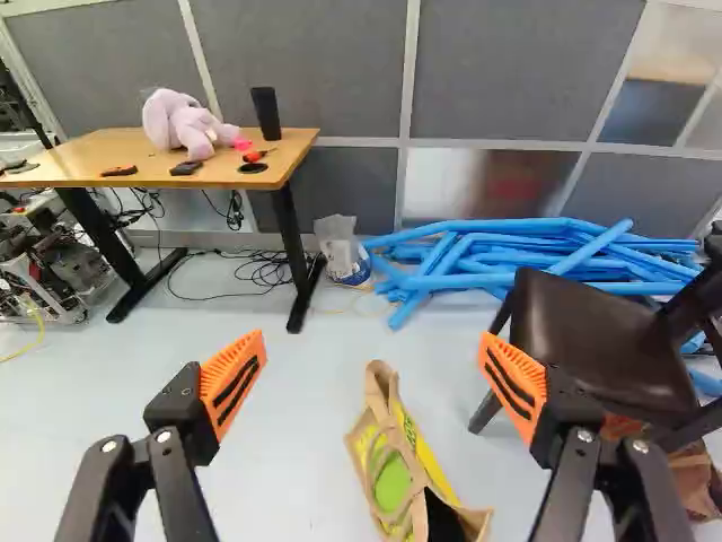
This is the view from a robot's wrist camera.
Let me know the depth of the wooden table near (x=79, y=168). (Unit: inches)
30.8 in.
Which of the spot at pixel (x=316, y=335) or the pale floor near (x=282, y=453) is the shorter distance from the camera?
The pale floor near (x=282, y=453).
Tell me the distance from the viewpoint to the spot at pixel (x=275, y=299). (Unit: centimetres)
136.6 cm.
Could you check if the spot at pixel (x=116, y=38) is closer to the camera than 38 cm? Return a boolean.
False
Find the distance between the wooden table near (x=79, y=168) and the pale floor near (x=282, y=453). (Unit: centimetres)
107.8 cm.
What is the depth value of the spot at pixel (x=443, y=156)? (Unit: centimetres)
124.1 cm.
